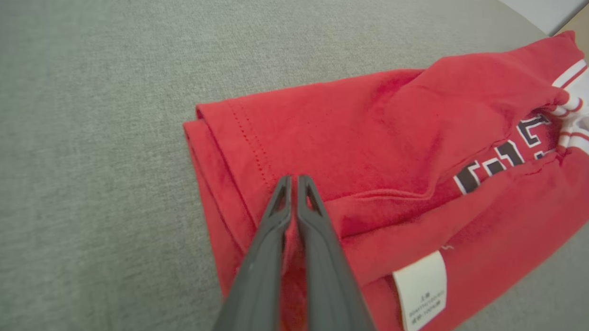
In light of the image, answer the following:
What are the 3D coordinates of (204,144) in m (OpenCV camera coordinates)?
(-0.041, -0.009, 0.102)

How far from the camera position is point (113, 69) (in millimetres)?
117

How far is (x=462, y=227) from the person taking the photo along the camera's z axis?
11.4 cm

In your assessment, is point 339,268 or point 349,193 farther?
point 349,193

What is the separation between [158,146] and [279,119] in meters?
0.058

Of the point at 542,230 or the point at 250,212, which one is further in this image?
the point at 542,230

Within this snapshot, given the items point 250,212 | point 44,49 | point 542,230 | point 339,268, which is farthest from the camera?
point 542,230

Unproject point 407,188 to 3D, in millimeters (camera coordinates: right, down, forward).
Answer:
(59, 12, 120)

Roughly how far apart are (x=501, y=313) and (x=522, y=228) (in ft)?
0.164

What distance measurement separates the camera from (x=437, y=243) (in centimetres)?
10.3

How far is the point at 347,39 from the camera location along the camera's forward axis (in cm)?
17.5

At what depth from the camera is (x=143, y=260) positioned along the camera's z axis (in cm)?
8.4

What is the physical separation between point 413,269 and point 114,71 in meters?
0.173

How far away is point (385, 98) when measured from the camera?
0.472ft

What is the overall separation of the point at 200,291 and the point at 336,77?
0.452ft

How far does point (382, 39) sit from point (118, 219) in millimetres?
215

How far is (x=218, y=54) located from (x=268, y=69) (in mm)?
32

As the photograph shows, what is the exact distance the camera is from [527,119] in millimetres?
184

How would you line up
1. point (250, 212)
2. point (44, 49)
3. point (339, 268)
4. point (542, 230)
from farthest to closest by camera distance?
point (542, 230) > point (44, 49) > point (250, 212) > point (339, 268)

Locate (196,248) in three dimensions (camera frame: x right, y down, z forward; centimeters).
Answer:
(-3.9, 3.2, 9.0)

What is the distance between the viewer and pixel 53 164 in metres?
0.090

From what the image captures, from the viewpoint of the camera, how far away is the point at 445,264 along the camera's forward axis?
109 millimetres

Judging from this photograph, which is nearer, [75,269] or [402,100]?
[75,269]
